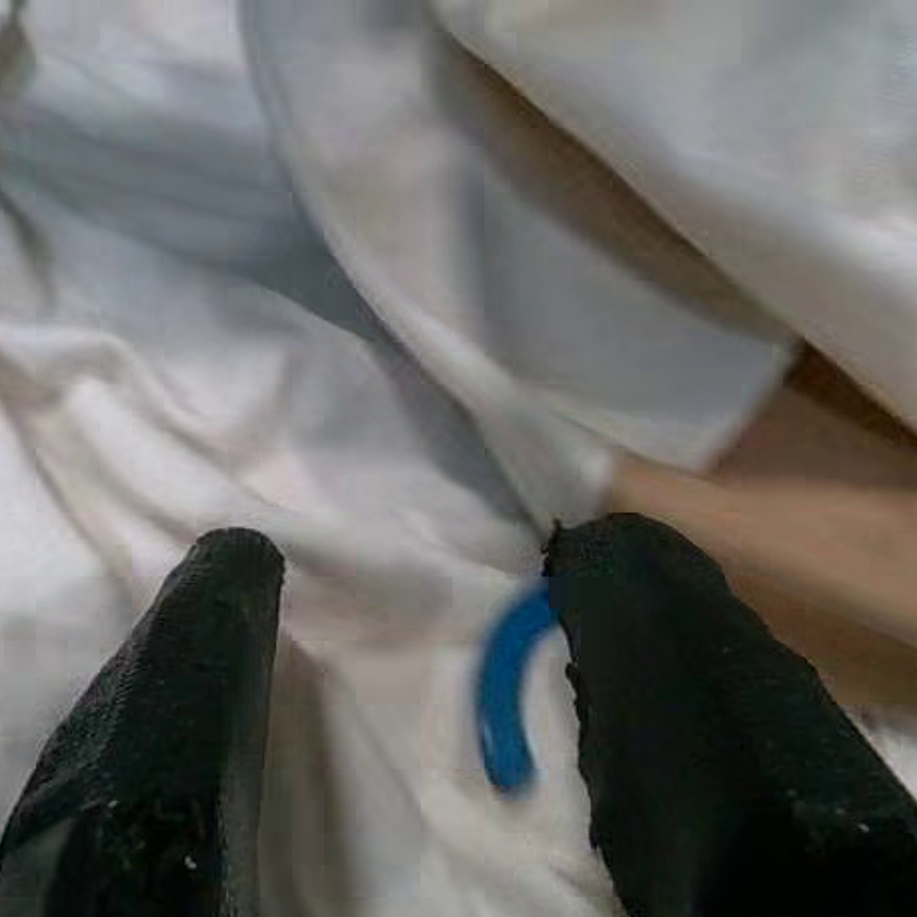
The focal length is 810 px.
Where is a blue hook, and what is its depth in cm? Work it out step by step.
Position in the image: (509, 693)
Edge pixels: (497, 790), (521, 591)
Span in pixels = sqrt((521 - 497)^2 + (790 - 591)^2) = 200 px
Actual span ≈ 2.5 cm
Distance from the camera = focal length * actual span / span in pixels = 810 * 2.5 / 200 = 10.1 cm
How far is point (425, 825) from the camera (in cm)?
9.4
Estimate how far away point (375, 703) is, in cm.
10.3
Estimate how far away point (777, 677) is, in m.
0.068
